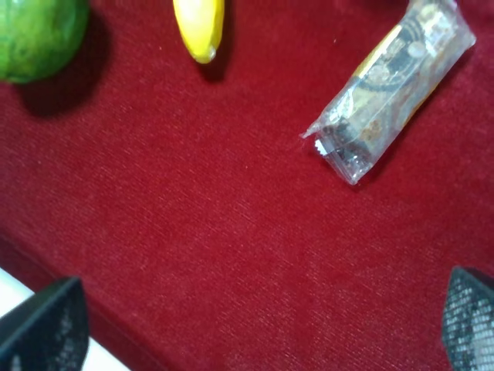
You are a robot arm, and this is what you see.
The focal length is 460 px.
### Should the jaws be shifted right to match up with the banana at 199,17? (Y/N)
N.

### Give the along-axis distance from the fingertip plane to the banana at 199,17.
22.1 centimetres.

